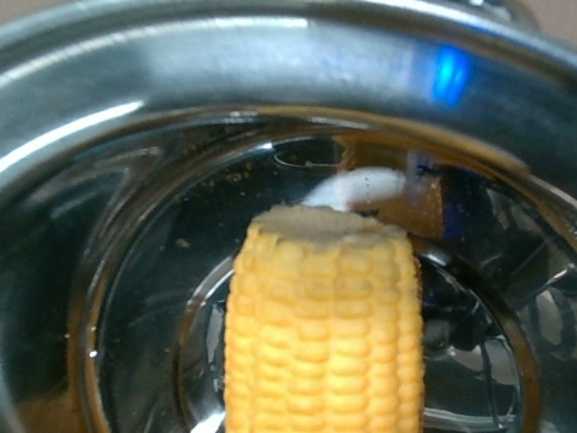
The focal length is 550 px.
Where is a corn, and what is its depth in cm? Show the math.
Location: (325, 390)
Endpoints: (227, 413), (420, 413)
Apparent size = 420 - 227 = 193 px
Actual size: about 4.4 cm
Depth = focal length * actual size / apparent size = 550 * 4.4 / 193 = 12.5 cm
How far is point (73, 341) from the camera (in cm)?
18.2
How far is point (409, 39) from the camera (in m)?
0.11
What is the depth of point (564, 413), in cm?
18.9
